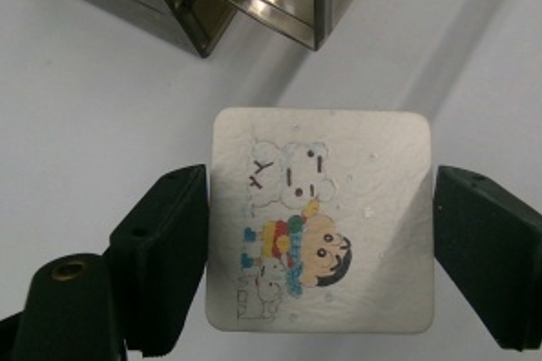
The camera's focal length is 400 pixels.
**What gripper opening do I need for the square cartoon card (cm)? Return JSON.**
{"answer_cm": 6}

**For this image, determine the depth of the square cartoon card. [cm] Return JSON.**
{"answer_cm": 10}

